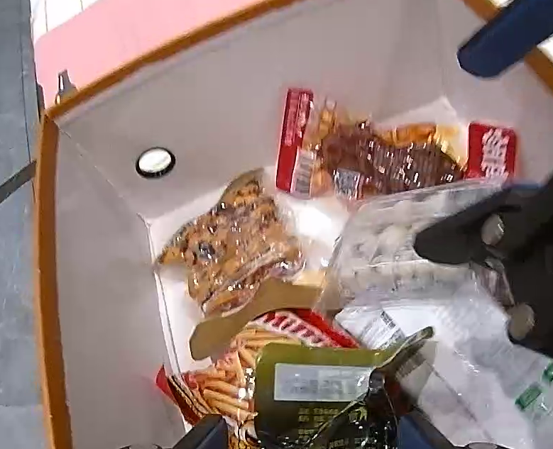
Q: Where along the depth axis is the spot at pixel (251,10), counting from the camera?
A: 0.240 metres
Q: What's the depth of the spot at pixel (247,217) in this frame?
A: 0.291 metres
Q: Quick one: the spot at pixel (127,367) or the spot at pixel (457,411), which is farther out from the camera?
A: the spot at pixel (127,367)
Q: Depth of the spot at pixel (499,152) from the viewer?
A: 0.239 metres
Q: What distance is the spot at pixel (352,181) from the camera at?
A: 0.283 metres
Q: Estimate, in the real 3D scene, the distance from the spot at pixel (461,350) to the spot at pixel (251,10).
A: 0.180 metres
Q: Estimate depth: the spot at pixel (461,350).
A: 0.198 metres
